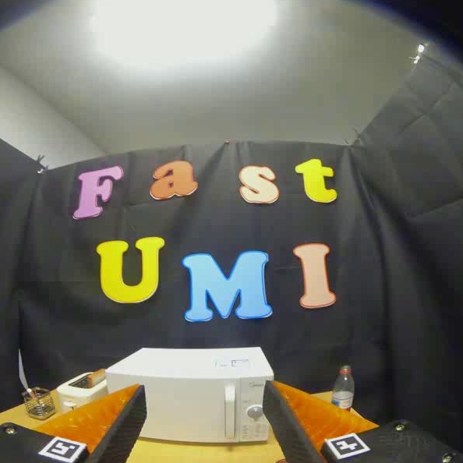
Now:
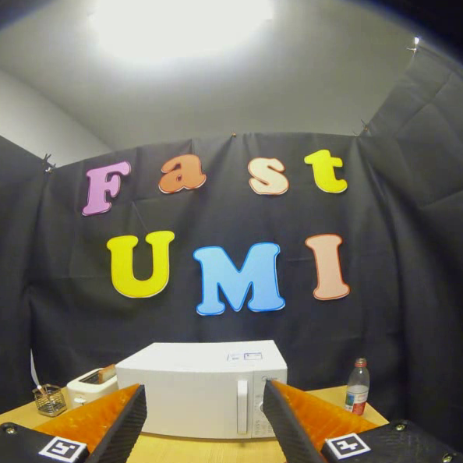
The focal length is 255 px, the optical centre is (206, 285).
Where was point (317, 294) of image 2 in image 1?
[304, 302]
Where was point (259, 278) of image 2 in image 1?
[247, 286]
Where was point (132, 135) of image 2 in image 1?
[126, 139]
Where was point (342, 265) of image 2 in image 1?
[329, 274]
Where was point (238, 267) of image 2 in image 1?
[226, 275]
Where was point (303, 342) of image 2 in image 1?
[289, 349]
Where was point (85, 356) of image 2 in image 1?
[73, 360]
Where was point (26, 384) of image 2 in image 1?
[14, 387]
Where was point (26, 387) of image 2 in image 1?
[15, 390]
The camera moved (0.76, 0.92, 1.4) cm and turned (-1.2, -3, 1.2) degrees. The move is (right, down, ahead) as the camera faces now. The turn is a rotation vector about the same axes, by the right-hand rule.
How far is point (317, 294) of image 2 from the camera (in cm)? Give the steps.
Match in image 1: (304, 302)
Lens distortion: too large to triangulate
Depth ~ 94.3 cm
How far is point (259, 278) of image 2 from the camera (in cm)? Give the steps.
Match in image 1: (247, 286)
Lens distortion: small
Without the rotation = (247, 286) rotated by (1.2, 3, -1.2) degrees = (261, 280)
Parallax in x = 261 - 259 = 2 px, too small to triangulate
Depth ~ 98.4 cm
